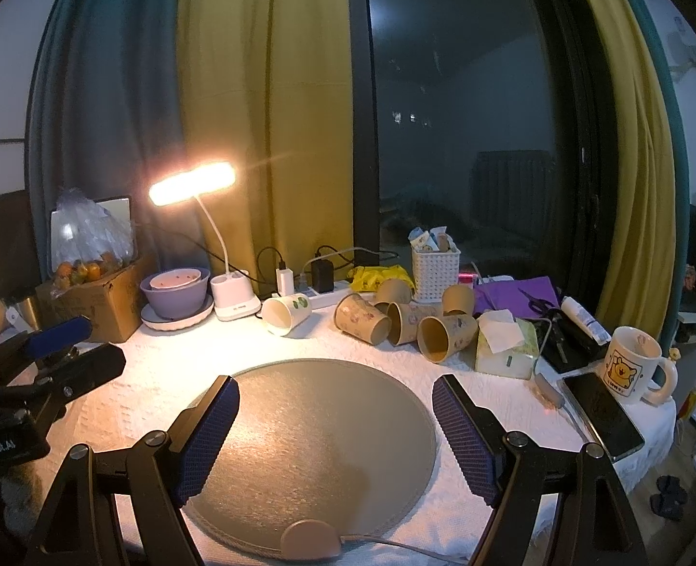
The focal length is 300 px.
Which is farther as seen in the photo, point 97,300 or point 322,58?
point 322,58

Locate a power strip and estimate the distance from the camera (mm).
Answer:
(325, 299), 647 mm

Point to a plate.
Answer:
(178, 324)

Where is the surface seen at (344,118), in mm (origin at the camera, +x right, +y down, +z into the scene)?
(-5, -339, 545)

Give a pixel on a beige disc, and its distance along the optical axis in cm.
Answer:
(311, 539), 17.4 cm

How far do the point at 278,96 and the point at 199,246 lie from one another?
374 mm

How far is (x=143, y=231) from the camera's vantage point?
0.603 metres

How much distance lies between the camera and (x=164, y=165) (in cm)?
53.1

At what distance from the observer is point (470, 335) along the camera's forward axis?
1.420 ft

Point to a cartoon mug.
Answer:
[634,363]

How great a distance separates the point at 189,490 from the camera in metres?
0.057

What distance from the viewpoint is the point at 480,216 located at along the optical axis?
2.770 ft

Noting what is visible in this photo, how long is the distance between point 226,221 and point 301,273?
0.672 ft

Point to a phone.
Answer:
(603,416)

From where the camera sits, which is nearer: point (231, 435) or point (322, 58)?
point (231, 435)

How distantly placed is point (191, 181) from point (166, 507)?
0.500 m

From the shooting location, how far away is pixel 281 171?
58.3 centimetres

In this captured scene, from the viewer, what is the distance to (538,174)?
86.7cm

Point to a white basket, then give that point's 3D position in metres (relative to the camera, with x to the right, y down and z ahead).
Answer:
(435, 269), at (0.187, -0.031, 0.615)

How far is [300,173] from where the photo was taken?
0.591m

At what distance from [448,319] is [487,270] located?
60.6 cm

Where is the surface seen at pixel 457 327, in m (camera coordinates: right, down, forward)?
(0.166, 0.066, 0.422)
